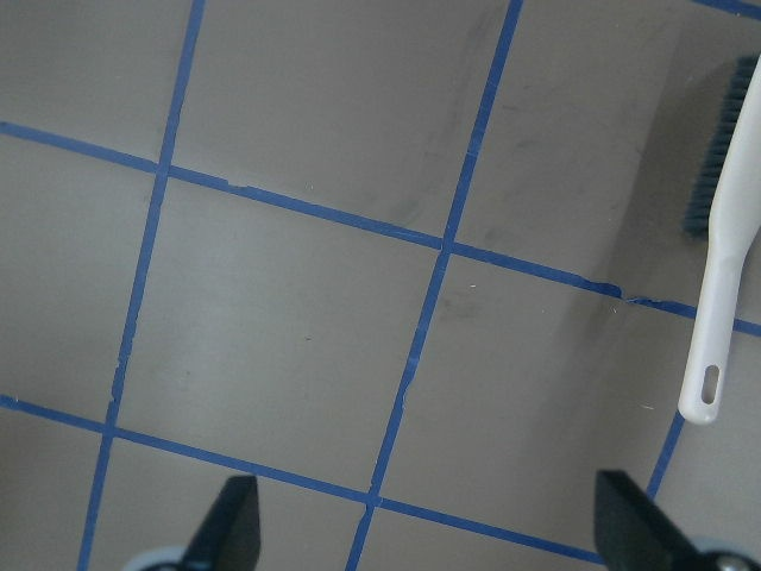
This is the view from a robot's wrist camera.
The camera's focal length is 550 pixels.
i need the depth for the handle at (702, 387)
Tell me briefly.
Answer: Approximately 39 cm.
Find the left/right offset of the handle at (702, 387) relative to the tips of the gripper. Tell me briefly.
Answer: Roughly 21 cm to the right.
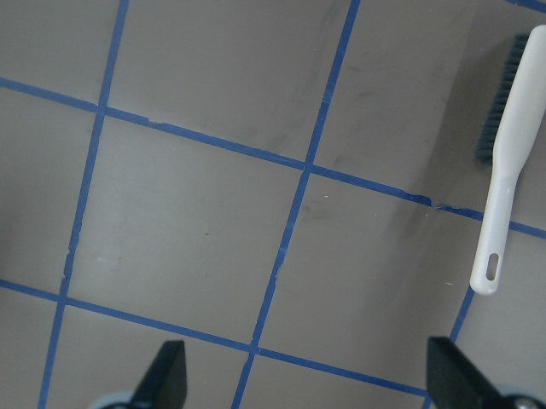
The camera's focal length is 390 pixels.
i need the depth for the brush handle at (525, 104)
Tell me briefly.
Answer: Approximately 40 cm.
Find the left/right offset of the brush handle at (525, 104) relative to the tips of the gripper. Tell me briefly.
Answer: Roughly 24 cm to the right.
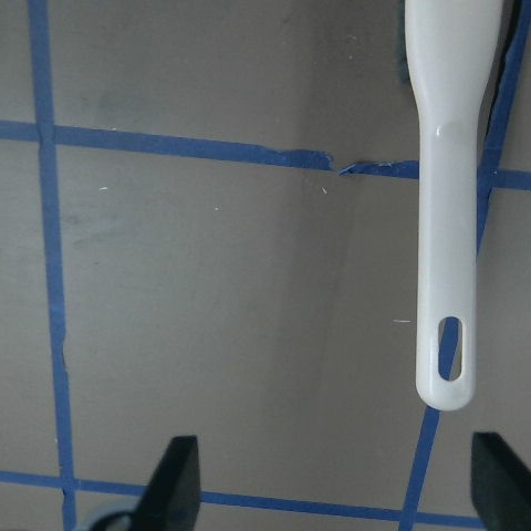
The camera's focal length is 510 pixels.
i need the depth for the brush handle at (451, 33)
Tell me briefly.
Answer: Approximately 20 cm.
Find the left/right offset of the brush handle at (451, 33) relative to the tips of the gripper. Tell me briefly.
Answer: Roughly 5 cm to the right.
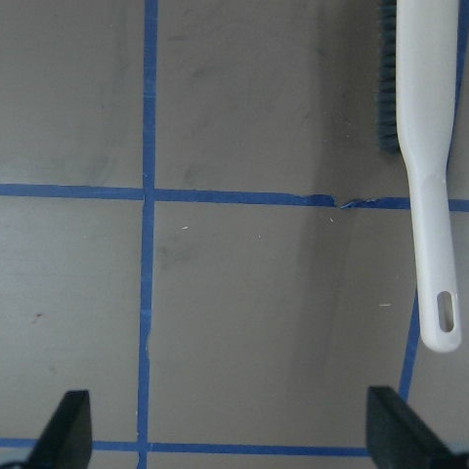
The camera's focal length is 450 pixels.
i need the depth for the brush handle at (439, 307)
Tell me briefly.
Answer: Approximately 30 cm.
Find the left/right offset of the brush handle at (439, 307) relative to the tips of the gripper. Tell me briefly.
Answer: Roughly 15 cm to the right.
